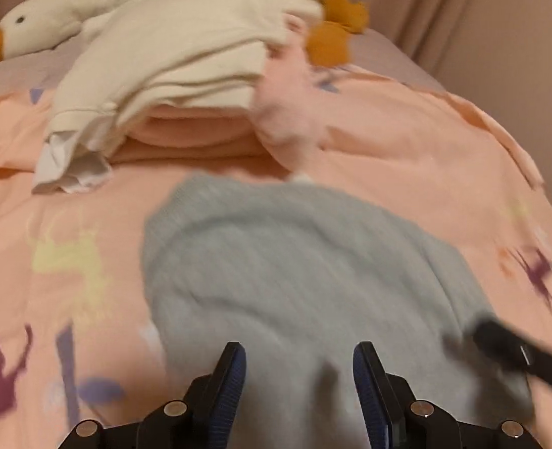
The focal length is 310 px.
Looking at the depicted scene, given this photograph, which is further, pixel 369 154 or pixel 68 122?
pixel 369 154

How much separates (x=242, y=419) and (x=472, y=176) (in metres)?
0.48

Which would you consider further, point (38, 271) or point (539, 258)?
point (539, 258)

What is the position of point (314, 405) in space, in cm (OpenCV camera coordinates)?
(1.7, 8.2, 12.4)

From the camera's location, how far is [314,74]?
1.211 ft

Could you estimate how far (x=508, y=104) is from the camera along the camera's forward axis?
91.9 centimetres

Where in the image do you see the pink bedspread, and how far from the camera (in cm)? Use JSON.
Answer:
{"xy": [406, 136], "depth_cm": 40.2}

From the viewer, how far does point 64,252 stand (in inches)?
7.79

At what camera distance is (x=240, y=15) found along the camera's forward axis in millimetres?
243

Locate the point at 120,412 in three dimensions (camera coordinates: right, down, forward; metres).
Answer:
(-0.090, 0.099, 0.134)

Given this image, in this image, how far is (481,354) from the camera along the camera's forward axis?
171 millimetres

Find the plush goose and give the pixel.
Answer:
(52,25)

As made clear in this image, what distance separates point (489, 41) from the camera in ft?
3.02

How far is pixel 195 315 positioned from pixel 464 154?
482 mm

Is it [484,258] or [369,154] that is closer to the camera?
[484,258]

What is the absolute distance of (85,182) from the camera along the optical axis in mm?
253

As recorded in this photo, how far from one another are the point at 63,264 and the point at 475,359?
30.5 centimetres

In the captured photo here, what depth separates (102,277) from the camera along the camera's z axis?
7.57 inches

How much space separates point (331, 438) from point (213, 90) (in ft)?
0.78
